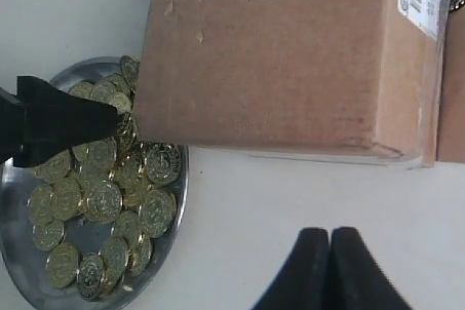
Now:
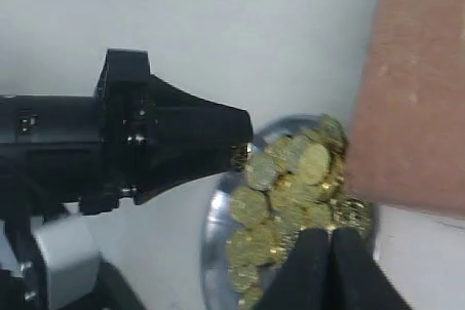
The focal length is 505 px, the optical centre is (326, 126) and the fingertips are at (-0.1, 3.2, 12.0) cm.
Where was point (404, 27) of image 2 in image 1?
out of view
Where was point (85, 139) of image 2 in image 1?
out of view
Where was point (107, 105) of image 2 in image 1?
out of view
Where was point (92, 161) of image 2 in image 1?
out of view
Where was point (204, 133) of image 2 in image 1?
out of view
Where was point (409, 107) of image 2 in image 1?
[195, 46]
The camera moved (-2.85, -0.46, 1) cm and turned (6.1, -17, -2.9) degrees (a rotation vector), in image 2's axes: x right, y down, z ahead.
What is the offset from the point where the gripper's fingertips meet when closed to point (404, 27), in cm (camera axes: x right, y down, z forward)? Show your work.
Match in image 1: out of view, so can't triangulate
Depth by eye: about 27.8 cm
Right of the camera = (x - centre x) * depth / focal length = (404 - 326) * 27.8 / 505 = 4.3 cm
Down from the camera = (y - centre y) * depth / focal length = (27 - 126) * 27.8 / 505 = -5.4 cm
From the fingertips = (right, down, depth) - fingertips = (4.3, -5.4, 27.8) - (-0.1, 3.2, 12.0) = (4.4, -8.6, 15.8) cm
Between the fingers? no
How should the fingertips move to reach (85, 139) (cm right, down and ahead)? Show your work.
Match in image 1: out of view, so can't triangulate
Depth by eye: about 27.4 cm
Right of the camera = (x - centre x) * depth / focal length = (85 - 326) * 27.4 / 505 = -13.1 cm
Down from the camera = (y - centre y) * depth / focal length = (139 - 126) * 27.4 / 505 = 0.7 cm
From the fingertips = (right, down, depth) - fingertips = (-13.1, 0.7, 27.4) - (-0.1, 3.2, 12.0) = (-13.0, -2.5, 15.4) cm
Between the fingers? no
